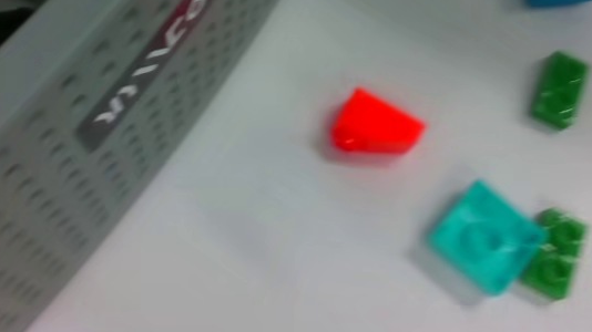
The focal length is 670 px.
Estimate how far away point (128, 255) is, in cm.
25.7
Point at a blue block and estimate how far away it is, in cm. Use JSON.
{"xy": [485, 236], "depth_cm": 26.0}
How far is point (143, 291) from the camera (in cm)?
25.2
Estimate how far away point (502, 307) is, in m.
0.258
